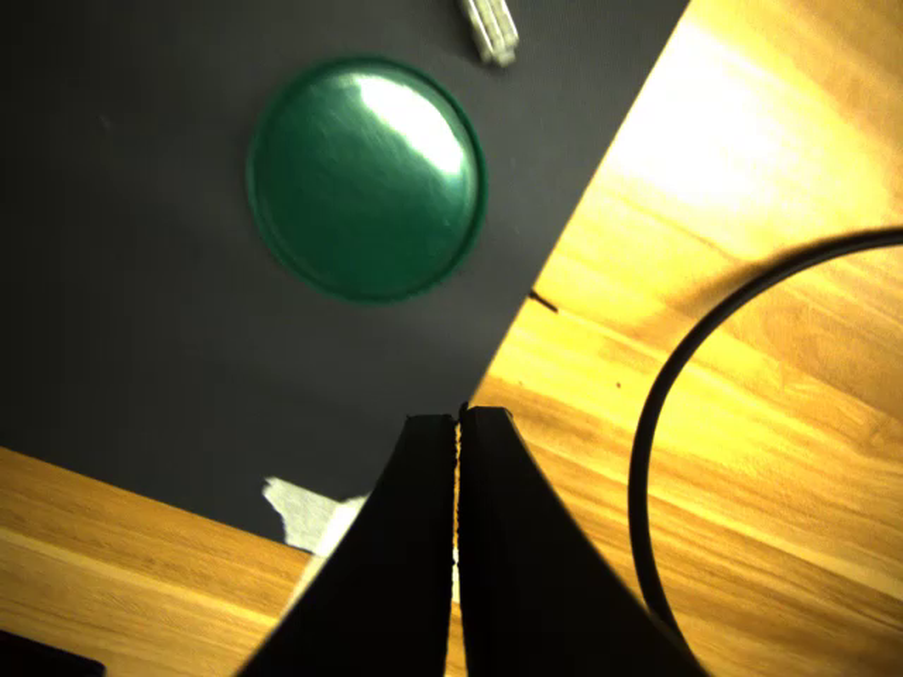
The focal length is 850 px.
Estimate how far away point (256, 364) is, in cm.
30.6
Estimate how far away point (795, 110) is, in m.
0.289
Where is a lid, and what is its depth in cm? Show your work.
Pixel: (366, 178)
Endpoints: (271, 107), (466, 253)
Span in the image = √((466 - 271)² + (253 - 107)²) = 244 px
Physical span ≈ 8.0 cm
Distance = focal length · physical span / span in the image = 850 · 8.0 / 244 = 27.9 cm
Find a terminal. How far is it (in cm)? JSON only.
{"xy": [490, 27], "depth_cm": 26.7}
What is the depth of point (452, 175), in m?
0.288
